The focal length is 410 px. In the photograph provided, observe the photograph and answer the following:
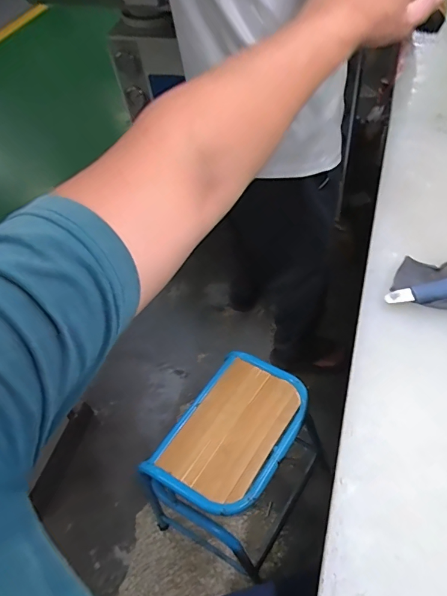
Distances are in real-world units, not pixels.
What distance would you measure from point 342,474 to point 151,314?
117.6 cm

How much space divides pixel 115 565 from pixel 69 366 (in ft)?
3.612

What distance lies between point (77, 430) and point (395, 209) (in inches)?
44.07

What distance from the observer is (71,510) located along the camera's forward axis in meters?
1.160

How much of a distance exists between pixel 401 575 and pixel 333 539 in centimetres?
7.4

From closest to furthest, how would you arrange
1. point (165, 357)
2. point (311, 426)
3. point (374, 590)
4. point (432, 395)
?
point (374, 590)
point (432, 395)
point (311, 426)
point (165, 357)

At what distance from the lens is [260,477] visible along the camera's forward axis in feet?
2.300

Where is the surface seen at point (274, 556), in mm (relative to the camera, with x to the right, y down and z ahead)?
(137, 703, 1022)

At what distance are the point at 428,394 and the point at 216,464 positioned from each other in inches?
16.30

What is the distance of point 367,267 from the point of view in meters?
0.647

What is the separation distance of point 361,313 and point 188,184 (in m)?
0.389

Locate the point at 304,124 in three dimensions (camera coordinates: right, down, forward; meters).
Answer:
(0.148, -0.302, 0.762)

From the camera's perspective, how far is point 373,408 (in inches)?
19.30

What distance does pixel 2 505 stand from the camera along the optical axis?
201 millimetres

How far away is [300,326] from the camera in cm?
132.7

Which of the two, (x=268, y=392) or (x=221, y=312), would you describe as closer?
(x=268, y=392)

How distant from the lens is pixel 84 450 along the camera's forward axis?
1282 millimetres

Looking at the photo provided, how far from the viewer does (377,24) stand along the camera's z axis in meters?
0.420

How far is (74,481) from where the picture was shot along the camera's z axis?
1214 millimetres

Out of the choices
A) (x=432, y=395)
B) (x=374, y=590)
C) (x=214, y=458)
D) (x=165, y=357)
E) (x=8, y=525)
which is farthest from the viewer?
(x=165, y=357)

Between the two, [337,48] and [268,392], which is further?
[268,392]

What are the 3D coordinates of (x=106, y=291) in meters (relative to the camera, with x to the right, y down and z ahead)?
(-0.062, -0.001, 0.236)

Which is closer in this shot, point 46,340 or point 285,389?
point 46,340
